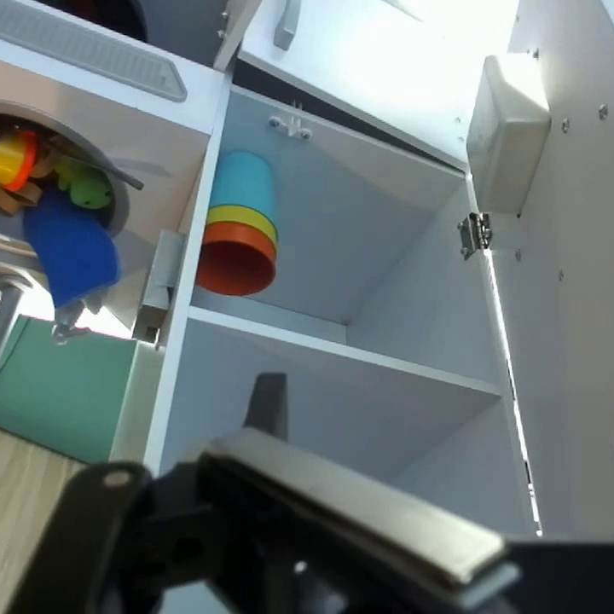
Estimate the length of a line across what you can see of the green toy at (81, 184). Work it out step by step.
Real size ≈ 5.2 cm
Edges: (56, 173), (112, 197)
Size in pixels = √((112 - 56)² + (197 - 173)²) = 61 px
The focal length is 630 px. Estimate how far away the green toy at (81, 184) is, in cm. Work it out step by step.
Distance = focal length × real size / size in pixels = 630 × 5.2 / 61 = 53.7 cm
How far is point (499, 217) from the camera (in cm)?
53.8
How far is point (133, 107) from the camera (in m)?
0.451
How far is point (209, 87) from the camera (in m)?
0.504
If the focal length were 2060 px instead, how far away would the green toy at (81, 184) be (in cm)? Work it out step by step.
Distance = focal length × real size / size in pixels = 2060 × 5.2 / 61 = 175.6 cm
